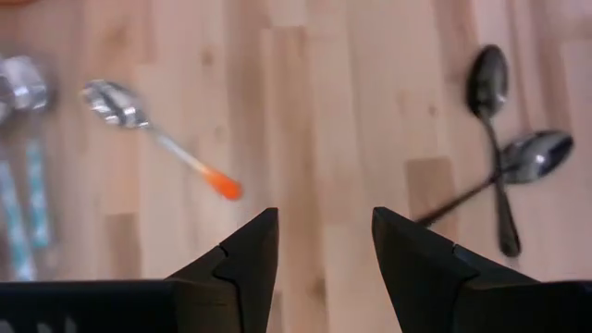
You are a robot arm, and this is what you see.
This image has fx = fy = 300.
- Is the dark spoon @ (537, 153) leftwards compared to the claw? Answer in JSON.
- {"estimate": false}
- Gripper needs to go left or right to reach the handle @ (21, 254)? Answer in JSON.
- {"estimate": "left"}
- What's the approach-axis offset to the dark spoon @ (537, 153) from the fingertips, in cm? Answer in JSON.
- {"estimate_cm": 17.1}
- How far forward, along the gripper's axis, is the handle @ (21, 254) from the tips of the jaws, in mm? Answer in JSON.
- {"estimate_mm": 132}
